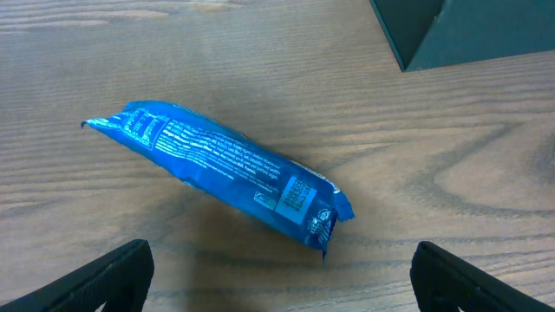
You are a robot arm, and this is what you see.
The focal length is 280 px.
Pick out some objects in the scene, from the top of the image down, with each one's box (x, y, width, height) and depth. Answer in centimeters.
- dark green box: [370, 0, 185, 71], 22.2 cm
- blue plastic packet: [82, 101, 273, 154], 16.2 cm

